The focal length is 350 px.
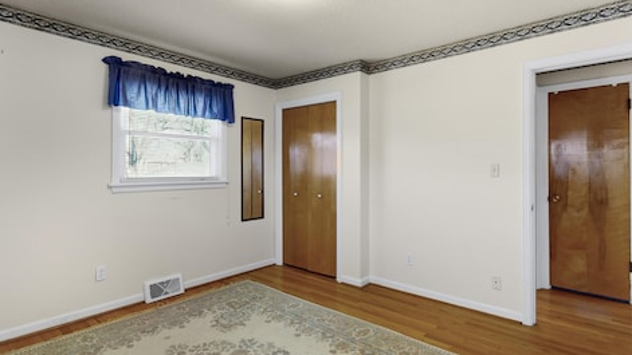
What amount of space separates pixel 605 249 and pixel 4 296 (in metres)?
5.06

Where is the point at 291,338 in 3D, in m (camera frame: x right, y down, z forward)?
(-0.17, 1.16, 2.59)

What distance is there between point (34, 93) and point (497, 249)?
3.87 meters

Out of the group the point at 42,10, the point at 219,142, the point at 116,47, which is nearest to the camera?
the point at 42,10

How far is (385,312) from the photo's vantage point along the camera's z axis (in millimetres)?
3068

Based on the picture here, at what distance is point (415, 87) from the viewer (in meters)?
3.48

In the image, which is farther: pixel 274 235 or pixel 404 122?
pixel 274 235

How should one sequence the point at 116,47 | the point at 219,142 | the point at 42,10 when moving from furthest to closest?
the point at 219,142, the point at 116,47, the point at 42,10

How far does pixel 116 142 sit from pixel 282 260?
2.38 m

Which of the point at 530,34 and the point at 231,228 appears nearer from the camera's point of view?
the point at 530,34

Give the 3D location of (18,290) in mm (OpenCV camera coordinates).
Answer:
(-2162, 816, 2631)

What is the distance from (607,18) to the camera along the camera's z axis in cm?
245

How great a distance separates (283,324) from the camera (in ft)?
9.22

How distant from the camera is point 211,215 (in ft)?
12.7

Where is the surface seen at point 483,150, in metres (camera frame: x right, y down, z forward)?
(1.46, -0.24, 3.04)

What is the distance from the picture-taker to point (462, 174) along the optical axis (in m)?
3.18

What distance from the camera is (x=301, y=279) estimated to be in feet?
13.0

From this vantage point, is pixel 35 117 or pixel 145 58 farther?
pixel 145 58

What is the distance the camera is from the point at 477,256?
312 centimetres

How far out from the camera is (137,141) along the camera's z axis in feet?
10.9

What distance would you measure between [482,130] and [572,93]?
131 cm

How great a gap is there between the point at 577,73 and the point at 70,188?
15.5 ft

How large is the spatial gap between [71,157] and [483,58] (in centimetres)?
353
